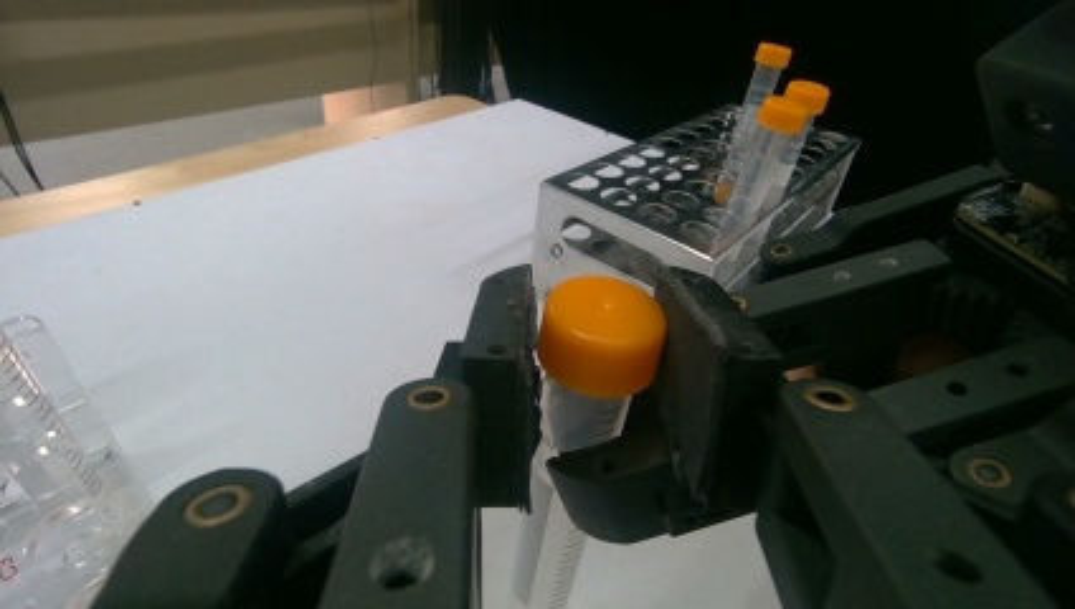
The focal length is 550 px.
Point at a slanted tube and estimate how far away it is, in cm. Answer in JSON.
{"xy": [782, 115], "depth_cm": 25.6}
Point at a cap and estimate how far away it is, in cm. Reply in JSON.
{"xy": [602, 315], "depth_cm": 9.6}
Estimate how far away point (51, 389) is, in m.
0.160
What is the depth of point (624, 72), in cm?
119.9
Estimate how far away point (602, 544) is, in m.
0.213
